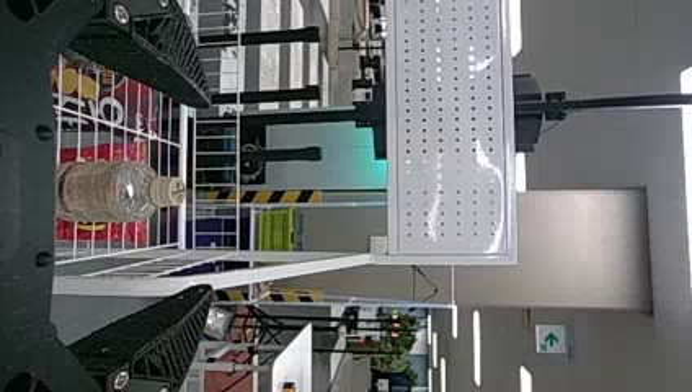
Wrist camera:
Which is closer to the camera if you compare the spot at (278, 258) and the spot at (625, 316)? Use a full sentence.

Between the spot at (278, 258) and the spot at (625, 316), the lens is nearest to the spot at (278, 258).

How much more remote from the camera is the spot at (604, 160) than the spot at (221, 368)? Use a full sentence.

The extra depth of the spot at (604, 160) over the spot at (221, 368) is 0.84 m.

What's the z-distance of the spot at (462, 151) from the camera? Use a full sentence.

The spot at (462, 151) sits 0.54 m from the camera.

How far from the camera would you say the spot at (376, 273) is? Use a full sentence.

The estimated depth of the spot at (376, 273) from the camera is 2.16 m.

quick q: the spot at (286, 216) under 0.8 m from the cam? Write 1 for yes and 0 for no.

0

